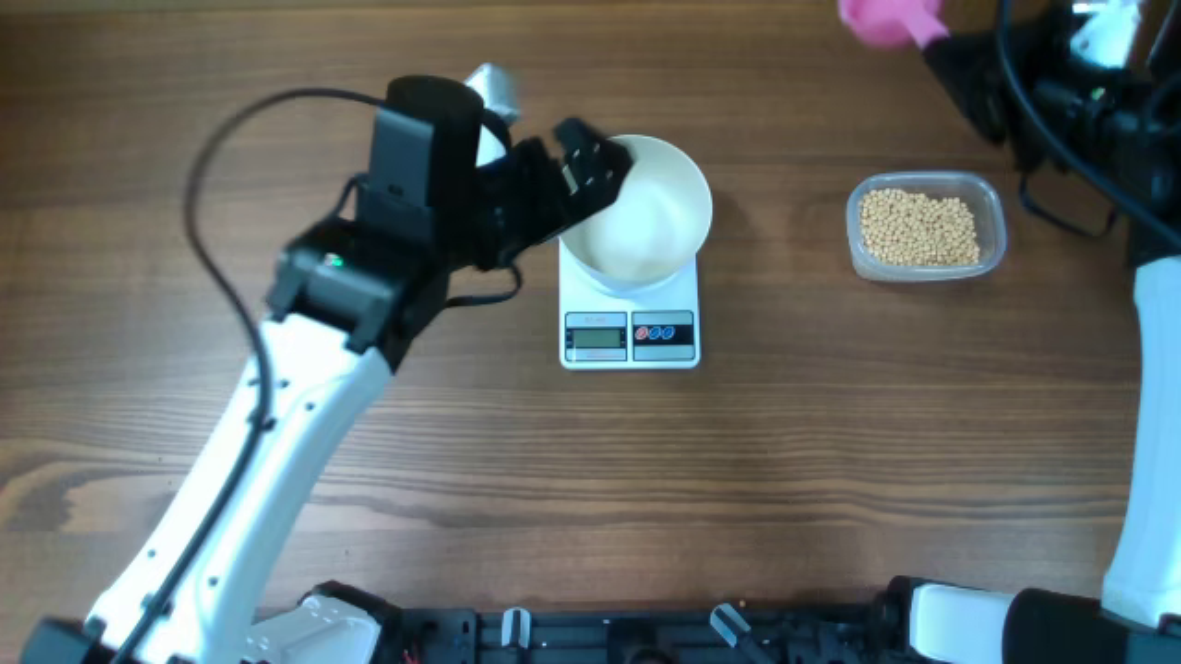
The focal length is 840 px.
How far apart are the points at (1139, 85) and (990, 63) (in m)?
0.082
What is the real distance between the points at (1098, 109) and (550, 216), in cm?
34.1
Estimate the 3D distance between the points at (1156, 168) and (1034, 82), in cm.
13.3
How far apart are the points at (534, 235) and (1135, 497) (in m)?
0.389
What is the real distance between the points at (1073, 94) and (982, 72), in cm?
5.3
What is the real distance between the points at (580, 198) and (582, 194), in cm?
0.3
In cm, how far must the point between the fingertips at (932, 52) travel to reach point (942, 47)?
1.1
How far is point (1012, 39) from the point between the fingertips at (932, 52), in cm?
6.7
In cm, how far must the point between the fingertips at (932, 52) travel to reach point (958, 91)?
6.8
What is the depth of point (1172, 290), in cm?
40.9
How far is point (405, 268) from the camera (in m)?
0.461
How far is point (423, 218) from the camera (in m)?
0.486
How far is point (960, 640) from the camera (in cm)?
59.4
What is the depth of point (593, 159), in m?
0.575
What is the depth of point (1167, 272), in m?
0.414
